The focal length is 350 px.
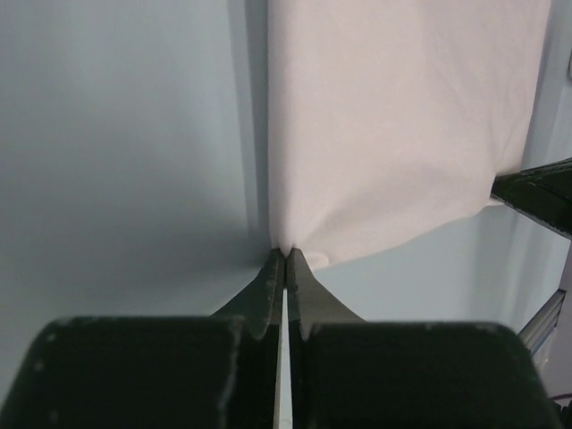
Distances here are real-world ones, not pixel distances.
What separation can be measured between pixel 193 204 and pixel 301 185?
4.6 cm

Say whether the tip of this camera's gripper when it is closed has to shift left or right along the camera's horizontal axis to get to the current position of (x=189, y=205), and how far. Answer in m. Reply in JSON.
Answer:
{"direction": "left", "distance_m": 0.031}

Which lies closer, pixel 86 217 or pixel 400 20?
pixel 86 217

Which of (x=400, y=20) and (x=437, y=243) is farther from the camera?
(x=437, y=243)

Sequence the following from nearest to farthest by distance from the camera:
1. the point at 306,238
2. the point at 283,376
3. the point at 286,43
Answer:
the point at 283,376, the point at 286,43, the point at 306,238

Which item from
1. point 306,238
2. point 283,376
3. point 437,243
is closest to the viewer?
point 283,376

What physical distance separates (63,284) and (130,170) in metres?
0.037

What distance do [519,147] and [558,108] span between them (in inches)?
5.45

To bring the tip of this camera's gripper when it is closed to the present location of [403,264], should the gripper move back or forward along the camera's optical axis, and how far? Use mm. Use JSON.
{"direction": "forward", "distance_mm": 72}

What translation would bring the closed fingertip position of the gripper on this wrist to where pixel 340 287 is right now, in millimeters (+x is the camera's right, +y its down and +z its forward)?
(30, 21, 34)

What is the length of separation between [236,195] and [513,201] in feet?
0.774

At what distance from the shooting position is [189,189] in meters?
0.114

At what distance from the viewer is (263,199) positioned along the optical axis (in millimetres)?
134

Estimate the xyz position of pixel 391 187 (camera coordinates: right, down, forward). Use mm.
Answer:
(54, -13, 182)

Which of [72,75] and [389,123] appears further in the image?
[389,123]

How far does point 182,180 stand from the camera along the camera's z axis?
0.112m

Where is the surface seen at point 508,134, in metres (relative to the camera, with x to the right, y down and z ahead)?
(0.170, -0.060, 0.266)

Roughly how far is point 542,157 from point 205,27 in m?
0.401

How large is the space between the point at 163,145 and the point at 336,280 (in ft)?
0.365

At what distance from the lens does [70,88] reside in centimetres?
8.7

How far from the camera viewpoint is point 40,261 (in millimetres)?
91

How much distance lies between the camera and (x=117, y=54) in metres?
0.092

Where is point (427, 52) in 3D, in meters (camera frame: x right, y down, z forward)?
(0.070, -0.081, 0.175)

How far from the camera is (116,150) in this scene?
0.318 ft

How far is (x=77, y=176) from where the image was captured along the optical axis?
0.303ft

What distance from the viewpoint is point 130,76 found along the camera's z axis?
95 millimetres

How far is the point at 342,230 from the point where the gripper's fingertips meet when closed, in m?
0.033
